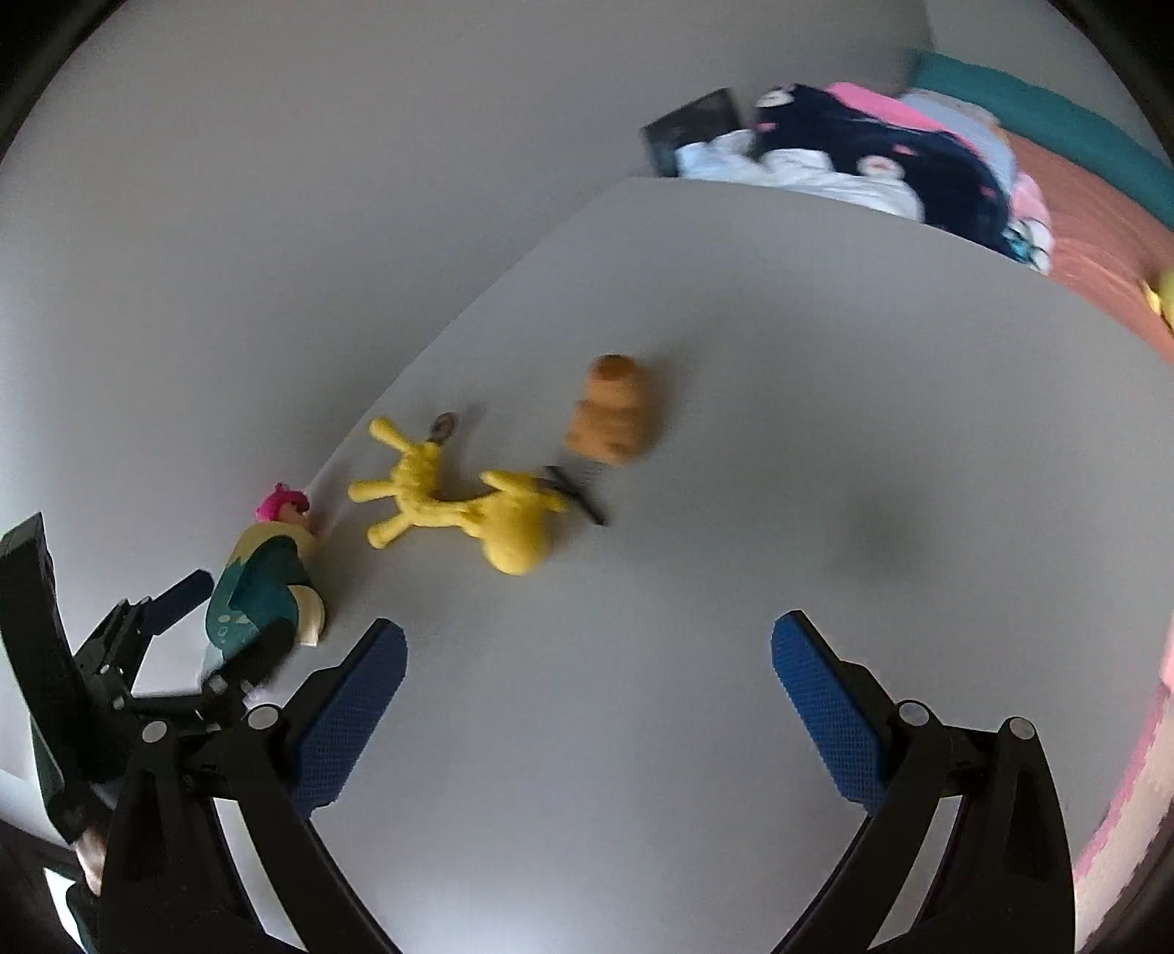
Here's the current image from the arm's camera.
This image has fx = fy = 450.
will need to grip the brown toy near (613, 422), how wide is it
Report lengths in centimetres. 2.9 centimetres
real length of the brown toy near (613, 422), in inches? 1.7 inches
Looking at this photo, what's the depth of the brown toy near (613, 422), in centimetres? 17.0 centimetres
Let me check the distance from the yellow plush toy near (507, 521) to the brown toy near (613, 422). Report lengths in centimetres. 5.6 centimetres
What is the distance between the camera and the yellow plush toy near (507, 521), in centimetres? 17.2 centimetres
